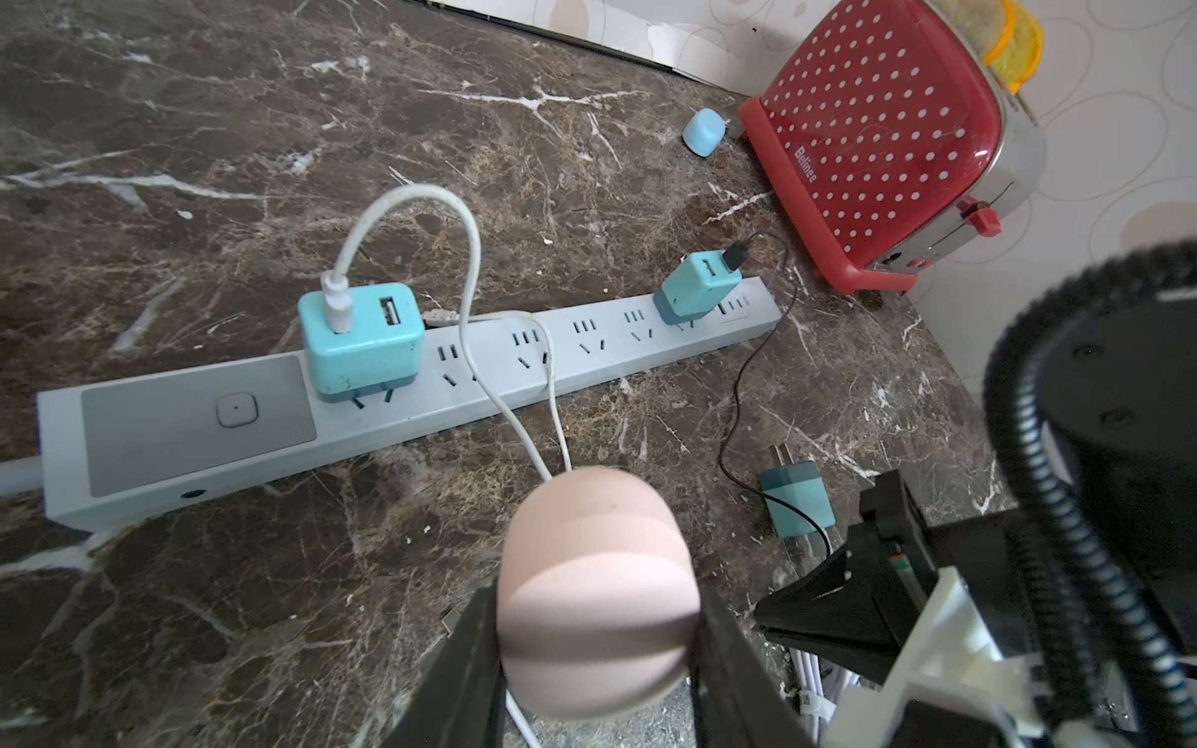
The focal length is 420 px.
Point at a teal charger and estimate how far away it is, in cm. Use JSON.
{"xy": [368, 359], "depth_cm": 16.3}
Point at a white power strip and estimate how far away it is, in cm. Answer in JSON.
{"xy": [134, 427], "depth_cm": 15.1}
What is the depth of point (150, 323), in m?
0.192
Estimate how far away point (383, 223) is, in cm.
26.7
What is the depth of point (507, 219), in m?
0.314
